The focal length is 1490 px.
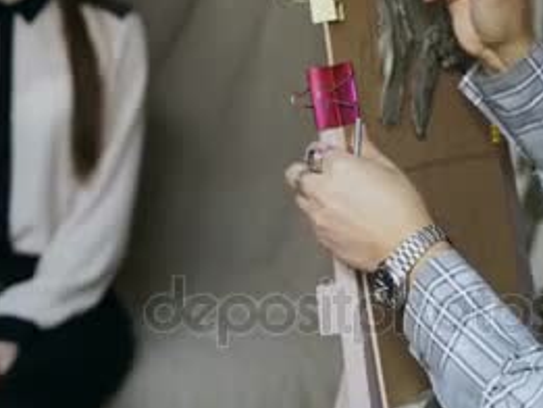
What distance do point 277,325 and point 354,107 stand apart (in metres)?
1.13

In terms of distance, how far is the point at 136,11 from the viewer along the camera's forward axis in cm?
228

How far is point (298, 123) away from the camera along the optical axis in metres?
2.44

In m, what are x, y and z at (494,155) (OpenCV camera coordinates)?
(0.22, -0.05, 1.45)

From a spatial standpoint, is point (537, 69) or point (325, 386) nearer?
point (537, 69)

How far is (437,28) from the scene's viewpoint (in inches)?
53.7

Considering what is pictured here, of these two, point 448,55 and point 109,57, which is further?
point 109,57

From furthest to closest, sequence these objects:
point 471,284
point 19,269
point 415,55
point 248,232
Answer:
point 248,232
point 19,269
point 415,55
point 471,284

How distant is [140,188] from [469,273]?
54.6 inches

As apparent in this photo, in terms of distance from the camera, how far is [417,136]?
1.31m

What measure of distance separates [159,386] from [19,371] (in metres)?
0.22

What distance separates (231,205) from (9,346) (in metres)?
0.56

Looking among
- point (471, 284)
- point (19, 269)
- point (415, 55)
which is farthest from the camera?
point (19, 269)

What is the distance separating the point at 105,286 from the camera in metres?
2.10

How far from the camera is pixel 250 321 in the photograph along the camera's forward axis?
2281 millimetres

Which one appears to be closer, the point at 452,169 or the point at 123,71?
the point at 452,169

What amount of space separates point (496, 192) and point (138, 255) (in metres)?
1.06

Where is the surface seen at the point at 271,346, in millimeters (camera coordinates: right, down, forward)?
(0, 212, 2219)

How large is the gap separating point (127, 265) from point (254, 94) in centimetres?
34

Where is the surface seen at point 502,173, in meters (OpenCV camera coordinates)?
(0.23, -0.03, 1.46)

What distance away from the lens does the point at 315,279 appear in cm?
242

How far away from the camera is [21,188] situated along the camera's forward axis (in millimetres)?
2058

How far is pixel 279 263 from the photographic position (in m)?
2.44
